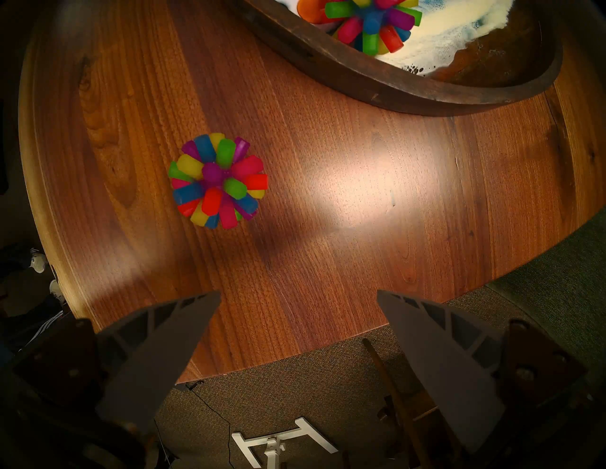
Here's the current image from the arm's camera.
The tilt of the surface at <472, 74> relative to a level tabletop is 1°.
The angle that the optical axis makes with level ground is 77°.
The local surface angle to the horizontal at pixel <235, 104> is 0°.
